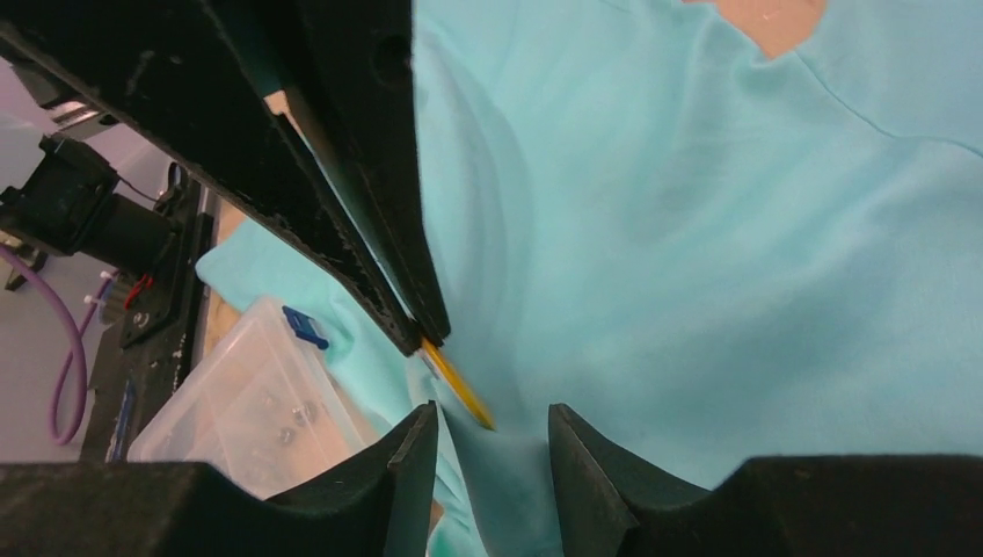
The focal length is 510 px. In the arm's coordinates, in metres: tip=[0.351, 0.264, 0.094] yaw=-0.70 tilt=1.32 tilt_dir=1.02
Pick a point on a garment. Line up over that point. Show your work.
Garment: pixel (705, 203)
Going straight down, the gripper lands at: (586, 460)
Error right in the picture: about 0.069 m
Error up in the picture: about 0.104 m
Picture right, in the arm's axes = (cos(yaw), sin(yaw)) = (cos(-0.70), sin(-0.70)) = (0.765, -0.644)
Picture up, in the arm's axes = (-sin(yaw), cos(yaw)) = (0.644, 0.765)
Move = error right * picture right + error up * picture up = 0.069 * (0.765, -0.644) + 0.104 * (0.644, 0.765) = (0.120, 0.035) m
Goal = tip + move = (0.351, 0.264) + (0.120, 0.035) = (0.471, 0.299) m
Length of the move = sqrt(0.120^2 + 0.035^2) = 0.125 m
Already lined up (within 0.02 m)? 0.125 >= 0.02, so no
